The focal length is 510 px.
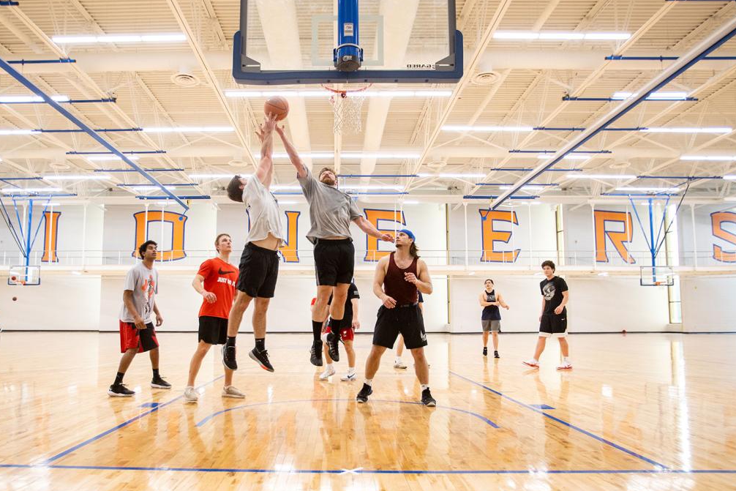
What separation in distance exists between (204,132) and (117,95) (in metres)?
2.33

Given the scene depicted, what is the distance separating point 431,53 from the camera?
496 centimetres

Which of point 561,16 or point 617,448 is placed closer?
point 617,448

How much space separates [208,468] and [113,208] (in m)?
22.8

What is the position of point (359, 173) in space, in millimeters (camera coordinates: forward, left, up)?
(20658, 376, 2878)

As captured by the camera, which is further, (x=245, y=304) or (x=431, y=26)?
(x=431, y=26)

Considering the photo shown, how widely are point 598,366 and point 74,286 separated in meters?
22.3

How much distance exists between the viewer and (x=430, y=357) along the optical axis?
11.1m

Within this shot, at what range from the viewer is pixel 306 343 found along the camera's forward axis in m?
15.6

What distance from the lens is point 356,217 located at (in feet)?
14.6

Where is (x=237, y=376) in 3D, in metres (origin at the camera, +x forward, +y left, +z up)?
(7.16, 1.87, -1.87)

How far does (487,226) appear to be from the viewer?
23.4 m

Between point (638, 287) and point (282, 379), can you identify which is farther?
point (638, 287)

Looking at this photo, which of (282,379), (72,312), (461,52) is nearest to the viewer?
(461,52)

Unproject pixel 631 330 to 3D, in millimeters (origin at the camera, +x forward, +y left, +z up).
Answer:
(23791, -11697, -3825)

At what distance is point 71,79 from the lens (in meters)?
11.9

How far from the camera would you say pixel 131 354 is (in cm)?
521

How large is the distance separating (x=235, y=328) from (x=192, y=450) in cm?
111

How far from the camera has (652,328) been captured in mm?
23916

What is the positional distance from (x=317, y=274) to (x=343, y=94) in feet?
12.4

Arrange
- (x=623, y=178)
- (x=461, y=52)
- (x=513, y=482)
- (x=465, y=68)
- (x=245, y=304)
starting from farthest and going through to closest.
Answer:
(x=623, y=178) > (x=465, y=68) > (x=461, y=52) > (x=245, y=304) > (x=513, y=482)

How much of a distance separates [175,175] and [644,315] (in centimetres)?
2115

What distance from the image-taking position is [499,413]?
4.55 meters
